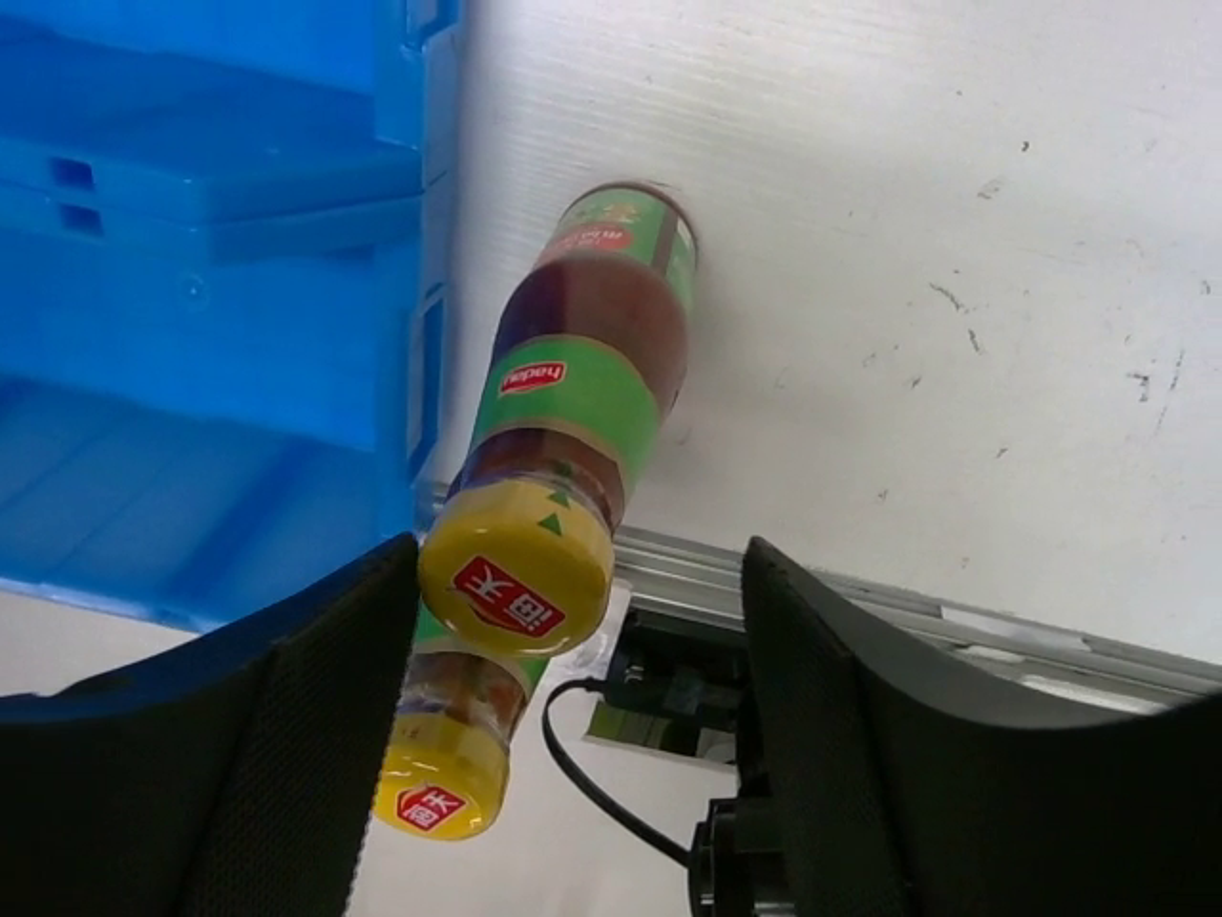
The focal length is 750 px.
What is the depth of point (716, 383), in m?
0.309
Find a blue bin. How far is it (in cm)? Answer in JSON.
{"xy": [226, 170], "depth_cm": 18.0}
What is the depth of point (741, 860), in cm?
28.9
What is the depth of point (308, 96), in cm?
24.4
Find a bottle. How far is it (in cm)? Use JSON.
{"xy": [587, 367], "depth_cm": 15.9}
